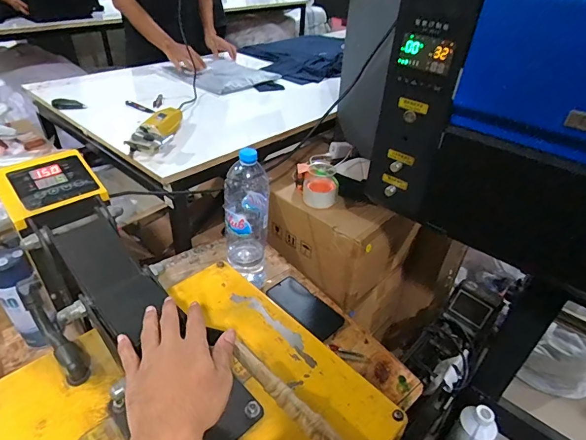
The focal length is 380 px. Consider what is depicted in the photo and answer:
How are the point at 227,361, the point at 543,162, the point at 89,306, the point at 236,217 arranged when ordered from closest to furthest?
1. the point at 227,361
2. the point at 89,306
3. the point at 543,162
4. the point at 236,217

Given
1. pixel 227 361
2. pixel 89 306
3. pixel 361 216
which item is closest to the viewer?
pixel 227 361

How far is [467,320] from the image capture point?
1036mm

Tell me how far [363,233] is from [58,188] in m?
0.600

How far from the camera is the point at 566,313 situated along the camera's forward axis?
97.8 cm

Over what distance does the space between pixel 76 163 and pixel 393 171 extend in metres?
0.527

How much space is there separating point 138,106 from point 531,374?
61.07 inches

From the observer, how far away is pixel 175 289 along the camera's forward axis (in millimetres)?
603

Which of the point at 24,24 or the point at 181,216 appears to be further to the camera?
the point at 24,24

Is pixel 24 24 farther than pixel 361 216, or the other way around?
pixel 24 24

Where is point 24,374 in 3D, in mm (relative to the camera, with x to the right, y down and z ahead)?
(-335, 193, 477)

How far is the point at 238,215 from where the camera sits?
0.709 m

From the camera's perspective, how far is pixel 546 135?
51.5 cm

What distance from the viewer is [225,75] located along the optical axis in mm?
1323

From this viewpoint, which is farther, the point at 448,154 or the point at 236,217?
the point at 236,217

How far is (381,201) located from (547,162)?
0.277 m

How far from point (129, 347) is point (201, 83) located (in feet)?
3.483

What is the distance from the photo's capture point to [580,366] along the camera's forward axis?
1209 millimetres

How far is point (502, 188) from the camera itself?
24.90 inches

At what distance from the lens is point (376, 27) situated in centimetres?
99.6

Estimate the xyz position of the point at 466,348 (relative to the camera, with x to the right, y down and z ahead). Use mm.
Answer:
(452, 336, 994)

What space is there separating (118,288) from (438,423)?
2.989 ft

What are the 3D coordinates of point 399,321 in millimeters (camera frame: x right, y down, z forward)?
(371, 355, 1331)
